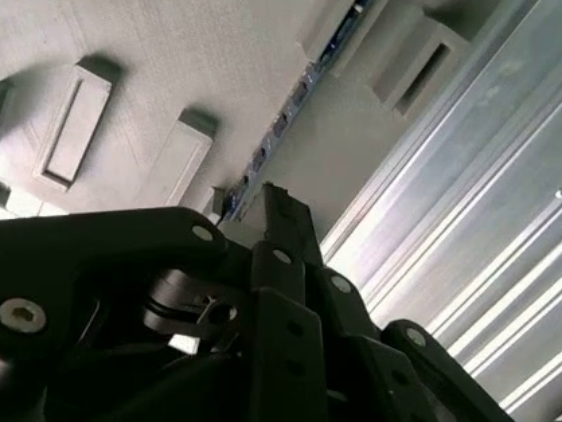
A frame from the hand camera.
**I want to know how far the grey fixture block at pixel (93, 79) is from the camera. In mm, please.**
Estimated at 217 millimeters.

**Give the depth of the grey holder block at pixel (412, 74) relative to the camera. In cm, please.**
It's about 20 centimeters away.

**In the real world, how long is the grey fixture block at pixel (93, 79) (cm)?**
Roughly 6 centimeters.

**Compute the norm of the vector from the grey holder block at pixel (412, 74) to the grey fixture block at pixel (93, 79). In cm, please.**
I get 13 centimeters.

